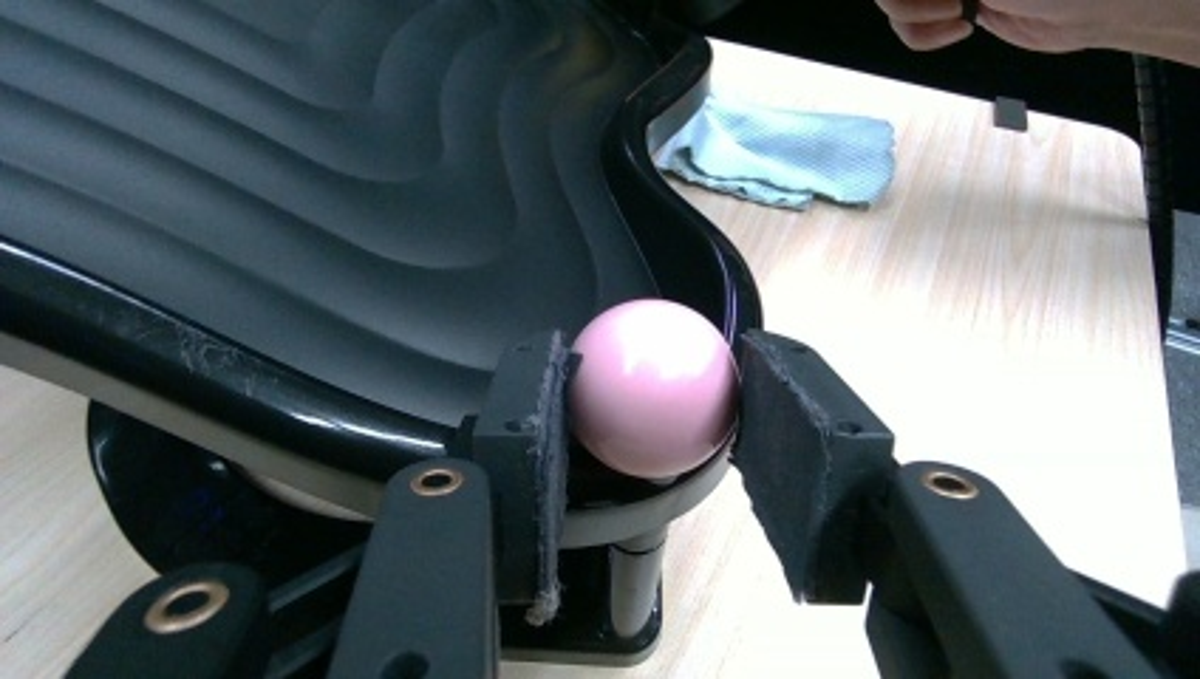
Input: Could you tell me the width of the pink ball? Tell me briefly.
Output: Width-wise, the pink ball comes in at 0.026 m.
